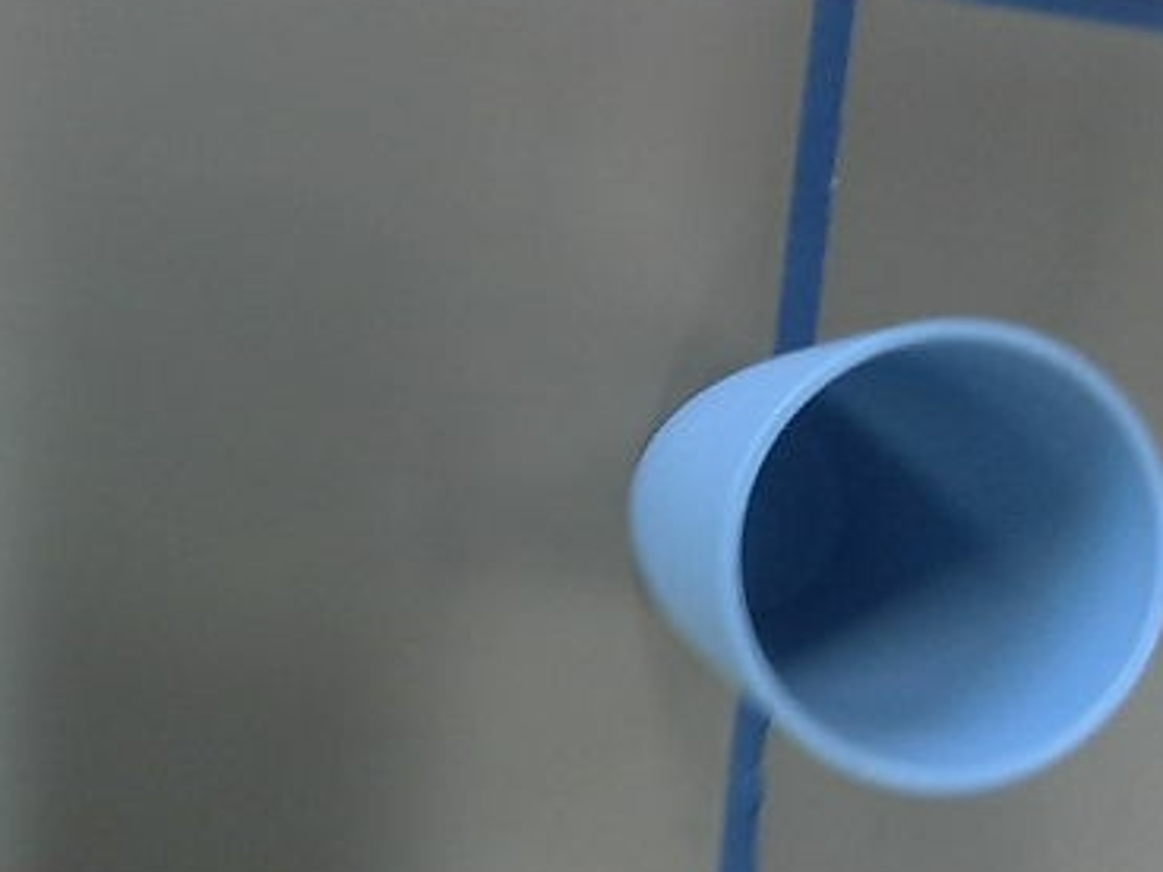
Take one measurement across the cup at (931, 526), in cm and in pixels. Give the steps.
True size ≈ 8.4 cm
Endpoints: (755, 702), (1093, 365)
Apparent size = √((1093 − 755)² + (702 − 365)²) = 477 px
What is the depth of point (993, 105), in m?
0.35
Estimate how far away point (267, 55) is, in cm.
32.6
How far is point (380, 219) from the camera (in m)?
0.33
